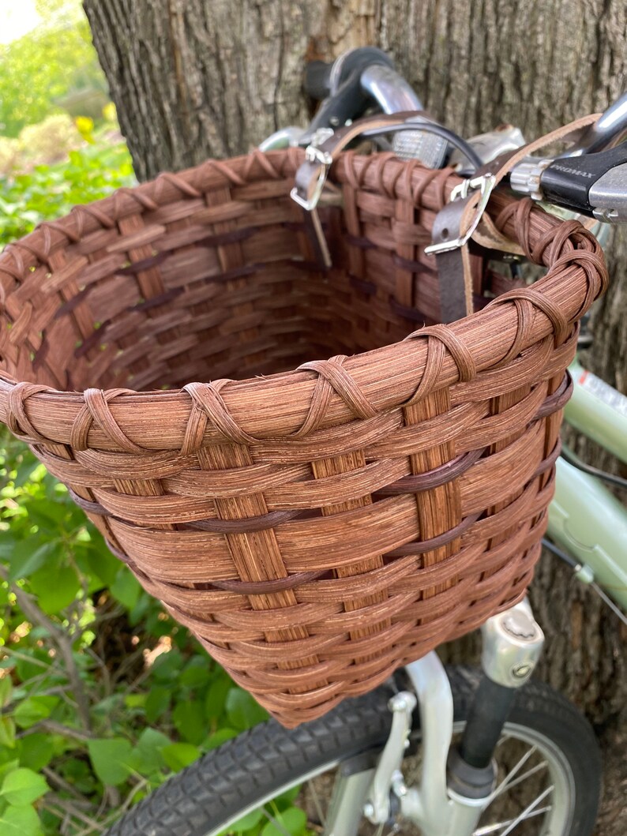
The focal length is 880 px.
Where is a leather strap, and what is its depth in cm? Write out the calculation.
Pixel: (486, 229)
Endpoints: (441, 314), (583, 117)
Apparent span = √((583 − 441)² + (314 − 117)²) = 243 px
Physical span ≈ 11.7 cm
Distance from the camera = focal length × physical span / apparent span = 880 × 11.7 / 243 = 42.4 cm
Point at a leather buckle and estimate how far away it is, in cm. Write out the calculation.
Pixel: (481, 208)
Endpoints: (444, 252), (487, 174)
Apparent span = √((487 − 444)² + (252 − 174)²) = 89 px
Physical span ≈ 4.2 cm
Distance from the camera = focal length × physical span / apparent span = 880 × 4.2 / 89 = 41.5 cm
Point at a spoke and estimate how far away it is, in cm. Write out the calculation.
Pixel: (517, 780)
Endpoints: (489, 796), (546, 762)
Apparent span = √((546 − 489)² + (796 − 762)²) = 66 px
Physical span ≈ 4.6 cm
Distance from the camera = focal length × physical span / apparent span = 880 × 4.6 / 66 = 61.3 cm
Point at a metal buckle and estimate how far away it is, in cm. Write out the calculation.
Pixel: (323, 171)
Endpoints: (306, 210), (325, 128)
Apparent span = √((325 − 306)² + (210 − 128)²) = 84 px
Physical span ≈ 4.7 cm
Distance from the camera = focal length × physical span / apparent span = 880 × 4.7 / 84 = 49.2 cm
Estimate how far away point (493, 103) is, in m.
0.595
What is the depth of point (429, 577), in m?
0.379
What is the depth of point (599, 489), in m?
0.524
